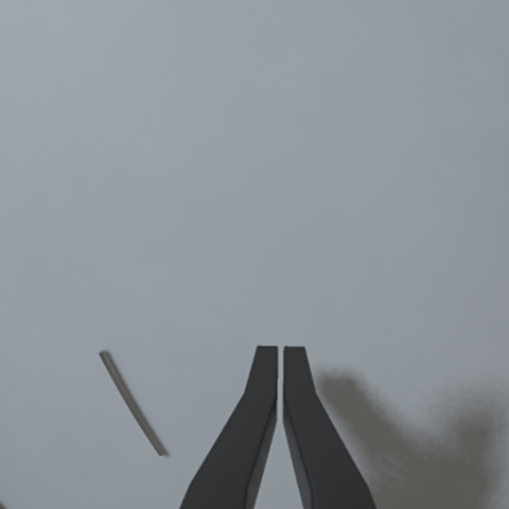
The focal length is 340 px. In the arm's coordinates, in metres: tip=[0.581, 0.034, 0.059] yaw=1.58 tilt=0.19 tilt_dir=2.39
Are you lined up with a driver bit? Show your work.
Driver bit: at (129, 402)
Going straight down, the gripper lands at: (271, 327)
Error right in the picture ≈ -0.073 m
Error up in the picture ≈ -0.041 m
Picture right, in the arm's axes = (cos(yaw), sin(yaw)) = (cos(1.58), sin(1.58)) = (-0.009, 1.000)
Picture up, in the arm's axes = (-sin(yaw), cos(yaw)) = (-1.000, -0.009)
Move = error right · picture right + error up · picture up = -0.073 · (-0.009, 1.000) + (-0.041) · (-1.000, -0.009) = (0.042, -0.073) m
New position = tip + move = (0.581, 0.034) + (0.042, -0.073) = (0.623, -0.039) m
Length of the move = √(0.042² + (-0.073)²) = 0.084 m
Lined up (within 0.02 m)? 0.084 ≥ 0.02, so no
